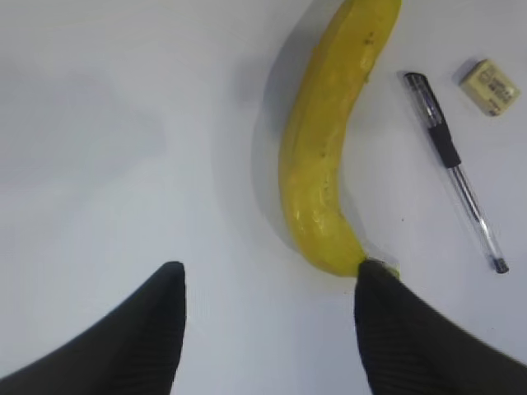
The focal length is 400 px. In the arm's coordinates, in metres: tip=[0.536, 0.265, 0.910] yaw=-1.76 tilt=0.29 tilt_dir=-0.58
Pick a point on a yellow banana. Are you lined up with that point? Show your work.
Yellow banana: at (356, 36)
Going straight down, the gripper lands at: (243, 210)
Gap right in the image ≈ 0.062 m
Gap up in the image ≈ 0.103 m
Image right, in the arm's axes = (cos(yaw), sin(yaw)) = (cos(-1.76), sin(-1.76)) = (-0.188, -0.982)
Image up, in the arm's axes = (-sin(yaw), cos(yaw)) = (0.982, -0.188)
Move = gap right × image right + gap up × image up = 0.062 × (-0.188, -0.982) + 0.103 × (0.982, -0.188) = (0.089, -0.080) m
Target = tip + move = (0.536, 0.265) + (0.089, -0.080) = (0.625, 0.185) m
Distance to move = √(0.089² + (-0.080)²) = 0.120 m
Lined up (within 0.02 m)? 0.120 ≥ 0.02, so no
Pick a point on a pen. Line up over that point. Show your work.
Pen: at (431, 113)
Going straight down, the gripper lands at: (243, 210)
Gap right in the image ≈ 0.121 m
Gap up in the image ≈ 0.063 m
Image right, in the arm's axes = (cos(yaw), sin(yaw)) = (cos(-1.76), sin(-1.76)) = (-0.188, -0.982)
Image up, in the arm's axes = (-sin(yaw), cos(yaw)) = (0.982, -0.188)
Move = gap right × image right + gap up × image up = 0.121 × (-0.188, -0.982) + 0.063 × (0.982, -0.188) = (0.039, -0.131) m
Target = tip + move = (0.536, 0.265) + (0.039, -0.131) = (0.575, 0.134) m
Distance to move = √(0.039² + (-0.131)²) = 0.137 m
Lined up before the move (within 0.02 m)? 0.137 ≥ 0.02, so no
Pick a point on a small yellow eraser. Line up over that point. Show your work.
Small yellow eraser: at (486, 84)
Going straight down, the gripper lands at: (243, 210)
Gap right in the image ≈ 0.155 m
Gap up in the image ≈ 0.082 m
Image right, in the arm's axes = (cos(yaw), sin(yaw)) = (cos(-1.76), sin(-1.76)) = (-0.188, -0.982)
Image up, in the arm's axes = (-sin(yaw), cos(yaw)) = (0.982, -0.188)
Move = gap right × image right + gap up × image up = 0.155 × (-0.188, -0.982) + 0.082 × (0.982, -0.188) = (0.051, -0.168) m
Target = tip + move = (0.536, 0.265) + (0.051, -0.168) = (0.587, 0.097) m
Distance to move = √(0.051² + (-0.168)²) = 0.176 m
Lined up before the move (within 0.02 m)? 0.176 ≥ 0.02, so no
